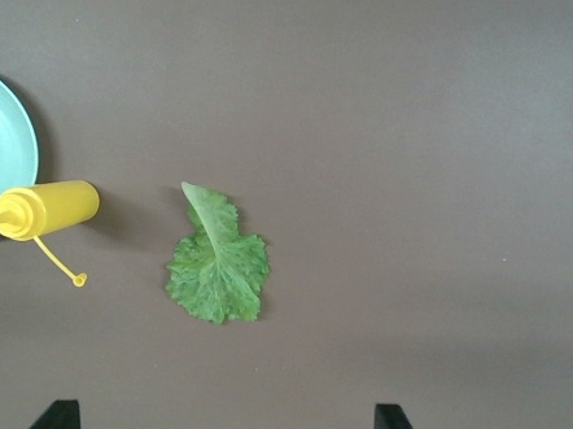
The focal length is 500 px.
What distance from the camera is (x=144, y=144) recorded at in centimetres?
55.7

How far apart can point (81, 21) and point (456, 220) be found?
46.9cm

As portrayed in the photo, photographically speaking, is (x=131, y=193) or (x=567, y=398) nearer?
(x=131, y=193)

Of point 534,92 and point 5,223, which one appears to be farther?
point 534,92

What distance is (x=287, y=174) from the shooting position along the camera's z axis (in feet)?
1.852

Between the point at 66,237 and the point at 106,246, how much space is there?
0.048m

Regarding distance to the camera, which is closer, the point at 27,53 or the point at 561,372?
the point at 27,53

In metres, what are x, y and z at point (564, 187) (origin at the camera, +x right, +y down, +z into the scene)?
(0.309, -0.030, 0.569)

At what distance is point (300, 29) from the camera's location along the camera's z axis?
0.544 metres

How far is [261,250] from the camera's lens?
0.568 meters

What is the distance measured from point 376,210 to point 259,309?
0.176 metres

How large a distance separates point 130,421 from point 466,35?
1.941ft

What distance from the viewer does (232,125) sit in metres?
0.556

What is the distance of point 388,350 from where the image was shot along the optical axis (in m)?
0.591

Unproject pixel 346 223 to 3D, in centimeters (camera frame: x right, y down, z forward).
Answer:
(6.8, 1.1, 57.2)

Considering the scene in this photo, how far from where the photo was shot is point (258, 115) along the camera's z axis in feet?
1.822

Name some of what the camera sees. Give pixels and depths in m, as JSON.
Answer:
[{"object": "lettuce leaf", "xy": [218, 258], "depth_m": 0.553}]

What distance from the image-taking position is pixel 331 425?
1.978 feet
